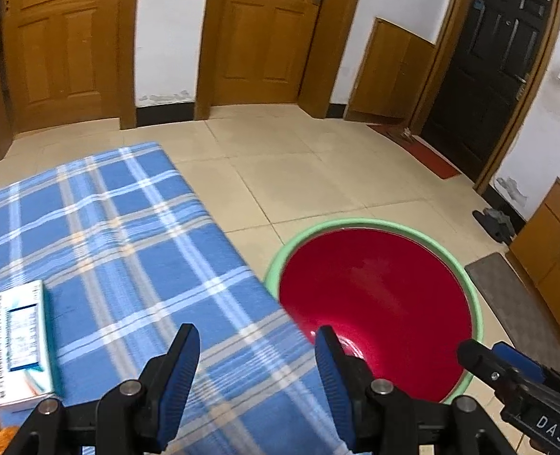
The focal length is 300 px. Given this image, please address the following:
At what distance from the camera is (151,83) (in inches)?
53.98

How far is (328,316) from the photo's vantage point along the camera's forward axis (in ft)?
1.54

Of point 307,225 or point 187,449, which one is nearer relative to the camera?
point 187,449

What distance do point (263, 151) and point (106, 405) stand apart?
4.987ft

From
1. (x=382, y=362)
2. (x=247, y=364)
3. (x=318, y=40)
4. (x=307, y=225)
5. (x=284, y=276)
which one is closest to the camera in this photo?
(x=247, y=364)

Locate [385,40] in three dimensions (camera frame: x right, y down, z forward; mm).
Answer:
(787, -1390, 1748)

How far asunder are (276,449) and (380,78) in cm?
241.9

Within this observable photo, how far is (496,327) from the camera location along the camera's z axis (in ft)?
3.14

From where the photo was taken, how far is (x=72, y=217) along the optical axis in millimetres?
230

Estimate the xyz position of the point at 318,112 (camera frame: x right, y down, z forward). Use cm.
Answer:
(29.2, -85.1, 204.6)

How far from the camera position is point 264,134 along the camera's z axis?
1665 millimetres

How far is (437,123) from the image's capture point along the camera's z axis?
2.28m

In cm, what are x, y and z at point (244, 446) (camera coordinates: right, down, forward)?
(-1.8, 12.3, 13.2)

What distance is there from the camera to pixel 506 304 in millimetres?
1064

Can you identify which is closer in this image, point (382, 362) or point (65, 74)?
point (382, 362)

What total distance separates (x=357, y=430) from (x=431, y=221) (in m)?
1.56

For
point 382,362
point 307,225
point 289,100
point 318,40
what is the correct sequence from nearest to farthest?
1. point 382,362
2. point 307,225
3. point 318,40
4. point 289,100

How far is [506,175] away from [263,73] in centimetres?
191.2

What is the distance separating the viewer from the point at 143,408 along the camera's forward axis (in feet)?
0.20

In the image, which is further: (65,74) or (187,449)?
(65,74)

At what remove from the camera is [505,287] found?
1154 mm

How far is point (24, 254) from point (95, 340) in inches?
4.72

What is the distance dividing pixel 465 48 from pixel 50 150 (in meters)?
3.10
